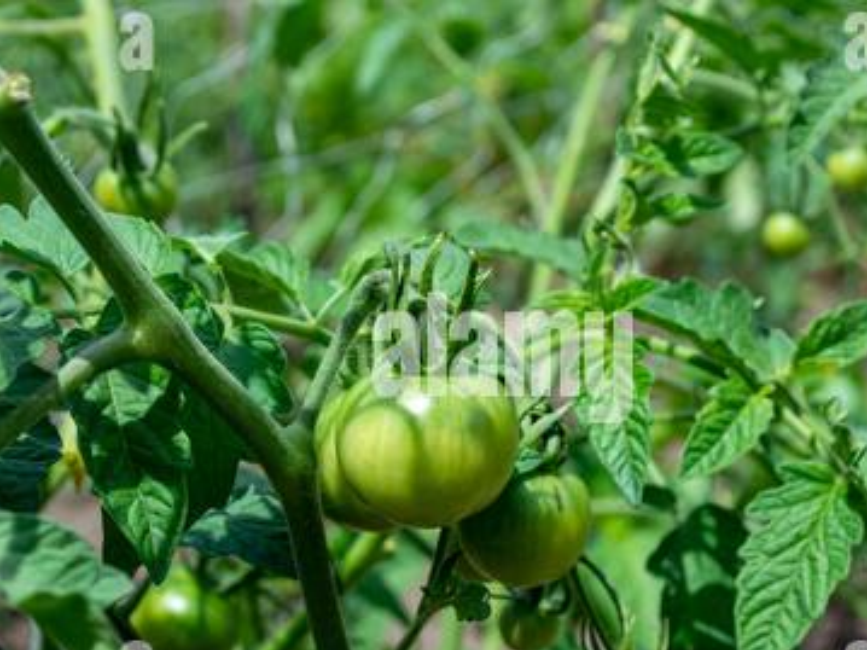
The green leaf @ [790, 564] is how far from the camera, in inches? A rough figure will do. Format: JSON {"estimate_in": 36}
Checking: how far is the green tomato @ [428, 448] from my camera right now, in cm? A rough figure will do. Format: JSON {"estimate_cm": 80}
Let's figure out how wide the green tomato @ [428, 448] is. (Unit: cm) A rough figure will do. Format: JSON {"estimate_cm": 6}
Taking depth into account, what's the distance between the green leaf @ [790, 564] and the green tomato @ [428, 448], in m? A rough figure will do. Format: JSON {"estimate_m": 0.18}
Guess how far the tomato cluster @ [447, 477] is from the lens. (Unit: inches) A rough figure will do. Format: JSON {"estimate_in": 32}
